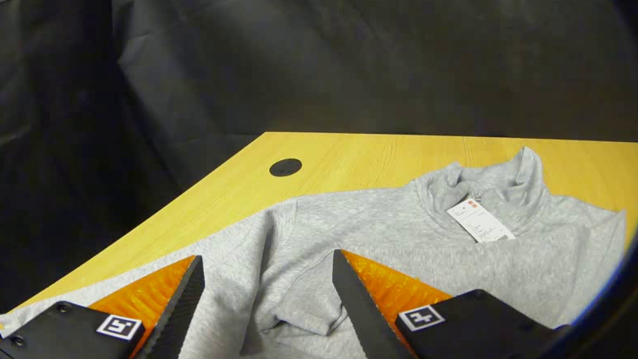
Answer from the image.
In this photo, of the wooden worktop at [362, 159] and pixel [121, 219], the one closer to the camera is the wooden worktop at [362, 159].
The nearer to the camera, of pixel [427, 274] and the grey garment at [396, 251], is pixel [427, 274].
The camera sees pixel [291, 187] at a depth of 0.378 m.
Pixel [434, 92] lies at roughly 0.404 m from the camera.
